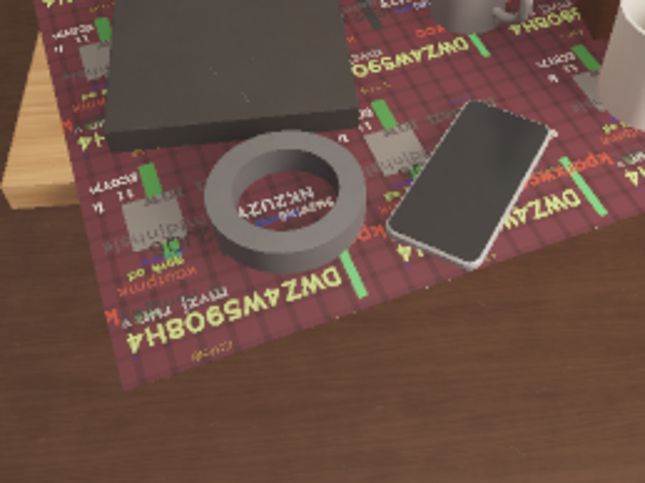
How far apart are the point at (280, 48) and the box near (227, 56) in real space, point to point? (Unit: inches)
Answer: Measured point to point, the point at (280, 48) and the box near (227, 56) are 1.7 in apart.
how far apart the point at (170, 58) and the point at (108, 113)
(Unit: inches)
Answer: Between the point at (170, 58) and the point at (108, 113), the distance is 2.9 in.
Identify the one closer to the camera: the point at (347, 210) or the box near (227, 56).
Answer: Of the point at (347, 210) and the box near (227, 56), the shallower in depth is the point at (347, 210).
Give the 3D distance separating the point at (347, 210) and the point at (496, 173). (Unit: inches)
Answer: The distance separating the point at (347, 210) and the point at (496, 173) is roughly 4.8 in.
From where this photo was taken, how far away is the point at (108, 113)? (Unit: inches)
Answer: The distance between the lens and the point at (108, 113) is 24.4 in.
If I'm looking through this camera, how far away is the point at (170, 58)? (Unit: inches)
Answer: The point at (170, 58) sits 25.8 in from the camera.
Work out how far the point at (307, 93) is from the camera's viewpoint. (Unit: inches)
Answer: The range from the camera to the point at (307, 93) is 24.6 in.
